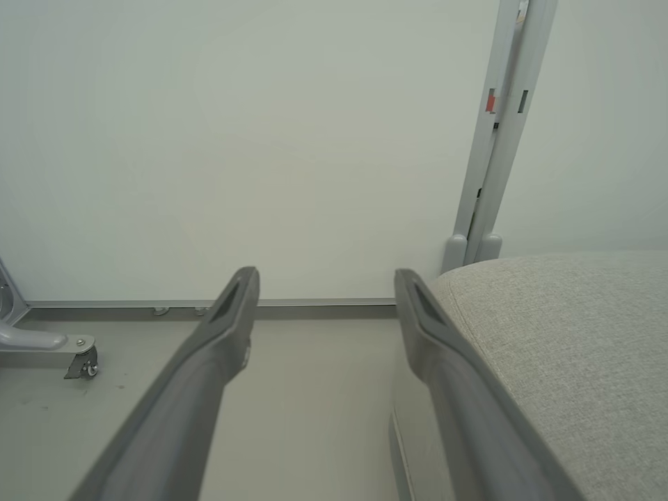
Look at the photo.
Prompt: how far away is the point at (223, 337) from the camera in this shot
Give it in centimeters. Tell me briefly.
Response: The estimated depth of the point at (223, 337) from the camera is 8.1 centimeters.

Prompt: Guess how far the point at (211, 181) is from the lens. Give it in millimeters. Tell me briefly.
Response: Relative to the camera, the point at (211, 181) sits at a depth of 610 millimeters.

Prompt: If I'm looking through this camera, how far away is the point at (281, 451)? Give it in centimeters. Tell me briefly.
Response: The distance between the lens and the point at (281, 451) is 55.0 centimeters.

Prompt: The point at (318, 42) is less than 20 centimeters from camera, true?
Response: no

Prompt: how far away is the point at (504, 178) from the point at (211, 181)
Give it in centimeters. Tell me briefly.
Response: Between the point at (211, 181) and the point at (504, 178), the distance is 53.3 centimeters.

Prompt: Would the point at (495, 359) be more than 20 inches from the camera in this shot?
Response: no

